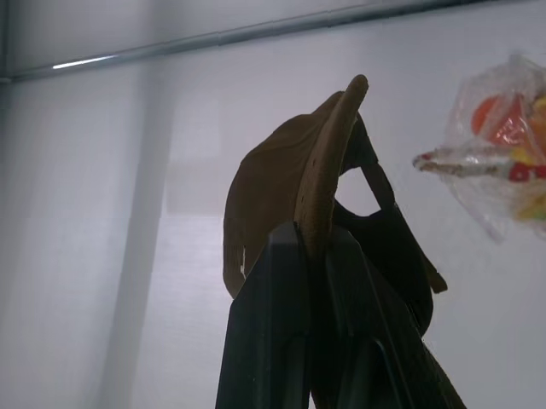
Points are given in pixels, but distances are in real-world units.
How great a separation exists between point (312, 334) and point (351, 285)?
1.4 cm

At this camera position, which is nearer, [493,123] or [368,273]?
[368,273]

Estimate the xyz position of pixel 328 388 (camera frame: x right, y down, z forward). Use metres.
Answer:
(0.011, 0.037, 0.068)

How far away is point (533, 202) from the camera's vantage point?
403mm

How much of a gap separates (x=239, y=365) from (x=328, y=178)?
5.2cm

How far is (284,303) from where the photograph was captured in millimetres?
64

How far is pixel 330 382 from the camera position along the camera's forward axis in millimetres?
67

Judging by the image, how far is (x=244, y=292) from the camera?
0.071 m

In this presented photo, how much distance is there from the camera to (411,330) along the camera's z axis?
64 millimetres

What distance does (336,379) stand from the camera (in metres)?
0.066

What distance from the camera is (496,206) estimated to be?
41.9 cm

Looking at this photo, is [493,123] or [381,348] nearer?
[381,348]

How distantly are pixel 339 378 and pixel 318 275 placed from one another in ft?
0.073

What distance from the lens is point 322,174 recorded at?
0.092m

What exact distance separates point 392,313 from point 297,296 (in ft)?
0.062

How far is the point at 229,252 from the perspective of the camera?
0.181 metres

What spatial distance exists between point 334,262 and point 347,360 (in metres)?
0.020

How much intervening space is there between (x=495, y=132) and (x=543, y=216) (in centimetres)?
12.4

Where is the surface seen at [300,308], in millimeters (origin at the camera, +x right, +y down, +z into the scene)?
(5, 19, 63)

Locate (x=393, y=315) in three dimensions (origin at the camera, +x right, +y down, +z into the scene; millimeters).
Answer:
(24, 22, 66)
